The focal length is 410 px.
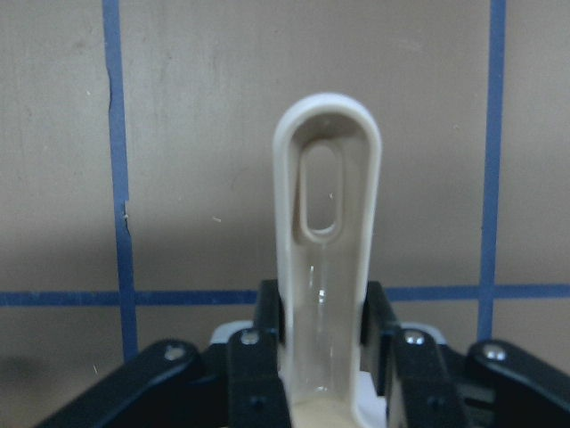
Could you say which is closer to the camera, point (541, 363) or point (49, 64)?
point (541, 363)

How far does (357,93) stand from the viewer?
265 millimetres

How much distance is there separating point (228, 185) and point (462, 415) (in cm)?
21.1

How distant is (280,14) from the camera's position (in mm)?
263

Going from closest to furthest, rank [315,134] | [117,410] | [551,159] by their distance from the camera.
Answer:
1. [117,410]
2. [315,134]
3. [551,159]

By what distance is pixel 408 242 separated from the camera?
273 millimetres

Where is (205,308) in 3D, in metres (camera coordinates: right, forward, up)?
(-0.055, 0.273, -0.063)

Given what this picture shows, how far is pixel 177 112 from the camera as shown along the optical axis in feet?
0.875

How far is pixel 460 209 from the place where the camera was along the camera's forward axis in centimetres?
27.0

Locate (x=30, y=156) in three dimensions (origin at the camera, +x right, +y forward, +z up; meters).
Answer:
(-0.169, 0.269, 0.037)

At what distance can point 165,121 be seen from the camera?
0.876 feet

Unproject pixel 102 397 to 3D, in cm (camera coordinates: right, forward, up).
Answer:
(-4.0, 8.8, -4.0)

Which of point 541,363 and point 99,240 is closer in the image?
point 541,363

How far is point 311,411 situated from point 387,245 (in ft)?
0.434

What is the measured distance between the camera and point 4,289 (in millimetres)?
272

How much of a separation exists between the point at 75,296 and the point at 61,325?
0.022 metres

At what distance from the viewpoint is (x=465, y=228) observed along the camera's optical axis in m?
0.272

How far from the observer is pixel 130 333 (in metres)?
0.273

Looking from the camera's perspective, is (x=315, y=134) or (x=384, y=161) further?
(x=384, y=161)

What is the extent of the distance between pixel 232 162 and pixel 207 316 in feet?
0.336

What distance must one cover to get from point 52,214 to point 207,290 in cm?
11.3

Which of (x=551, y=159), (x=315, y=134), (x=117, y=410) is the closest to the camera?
(x=117, y=410)

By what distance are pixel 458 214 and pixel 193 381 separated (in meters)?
0.219
